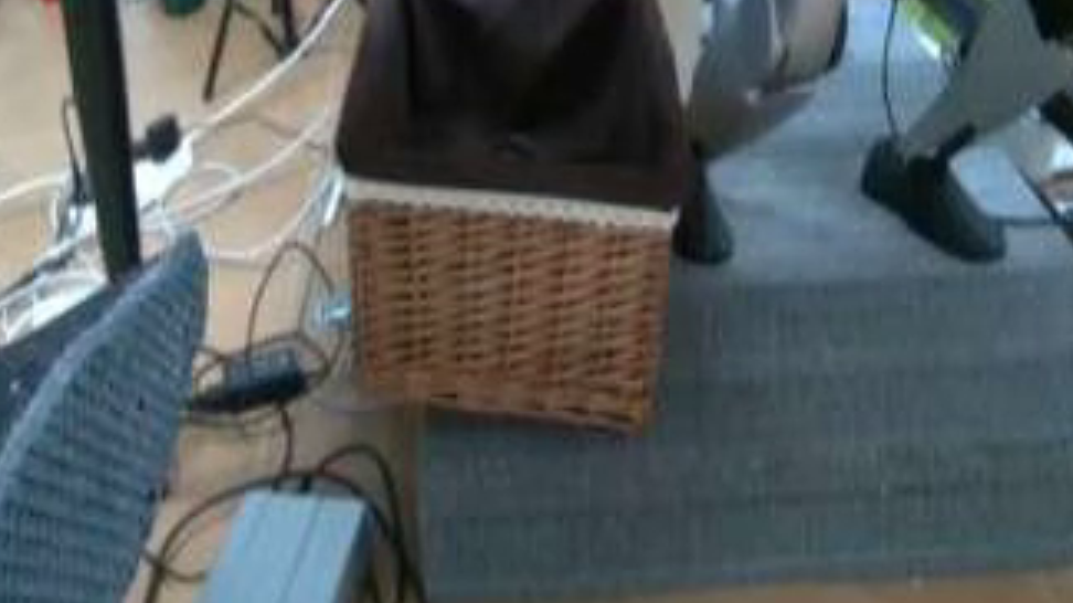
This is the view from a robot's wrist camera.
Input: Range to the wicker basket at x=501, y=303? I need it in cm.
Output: ~99.5 cm
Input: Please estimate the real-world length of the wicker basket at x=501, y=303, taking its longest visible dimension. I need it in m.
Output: ~0.289 m
